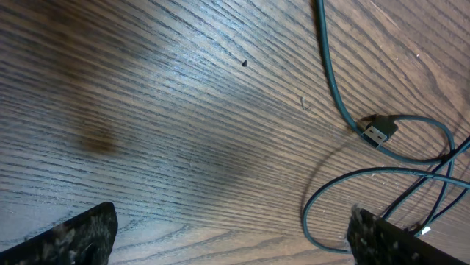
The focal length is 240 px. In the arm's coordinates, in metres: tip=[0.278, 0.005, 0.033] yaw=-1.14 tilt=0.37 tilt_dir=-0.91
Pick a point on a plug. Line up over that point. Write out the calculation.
Plug: at (380, 129)
Going straight down, the gripper lands at: (205, 164)
Error right in the picture ~ 0.117 m
Error up in the picture ~ 0.011 m
Picture right, in the arm's axes = (cos(yaw), sin(yaw)) = (cos(-1.14), sin(-1.14)) = (0.418, -0.909)
Picture up, in the arm's axes = (-sin(yaw), cos(yaw)) = (0.909, 0.418)
Move = error right * picture right + error up * picture up = 0.117 * (0.418, -0.909) + 0.011 * (0.909, 0.418) = (0.059, -0.102) m
Target = tip + move = (0.278, 0.005) + (0.059, -0.102) = (0.337, -0.097) m
Distance to move = sqrt(0.059**2 + (-0.102)**2) = 0.118 m
Lined up before the move (within 0.02 m)? 0.118 >= 0.02, so no
